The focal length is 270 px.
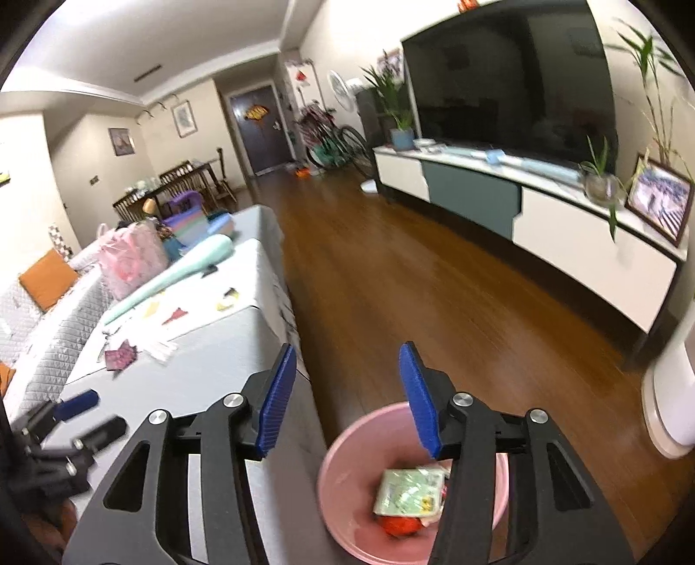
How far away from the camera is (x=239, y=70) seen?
3468mm

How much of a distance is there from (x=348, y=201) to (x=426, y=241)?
1.05m

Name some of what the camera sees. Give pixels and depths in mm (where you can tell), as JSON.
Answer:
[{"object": "pale green wrapper", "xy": [411, 489]}, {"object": "pink bin", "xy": [343, 452], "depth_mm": 331}, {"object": "white appliance", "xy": [669, 404]}, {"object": "TV stand", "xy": [587, 235]}, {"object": "quilted grey sofa", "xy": [48, 343]}]

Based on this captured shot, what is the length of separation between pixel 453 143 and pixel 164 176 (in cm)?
321.0

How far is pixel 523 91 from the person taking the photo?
576 mm

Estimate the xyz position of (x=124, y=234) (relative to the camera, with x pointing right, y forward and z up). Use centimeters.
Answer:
(-62.1, 53.8, 14.2)

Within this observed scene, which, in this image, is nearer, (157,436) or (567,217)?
(157,436)

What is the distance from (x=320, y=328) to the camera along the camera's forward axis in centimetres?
97.2

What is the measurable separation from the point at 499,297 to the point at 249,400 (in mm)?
974

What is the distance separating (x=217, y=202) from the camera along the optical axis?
11.958ft

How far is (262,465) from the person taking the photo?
0.20 metres

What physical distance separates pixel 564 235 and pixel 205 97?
528.2 cm

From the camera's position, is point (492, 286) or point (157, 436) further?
point (492, 286)

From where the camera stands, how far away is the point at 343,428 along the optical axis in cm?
62.8

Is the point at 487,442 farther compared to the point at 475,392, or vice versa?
the point at 475,392

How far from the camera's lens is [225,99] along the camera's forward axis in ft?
14.28

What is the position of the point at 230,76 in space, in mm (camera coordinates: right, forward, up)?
(-2233, 3537, 3977)

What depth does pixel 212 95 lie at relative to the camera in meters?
3.39
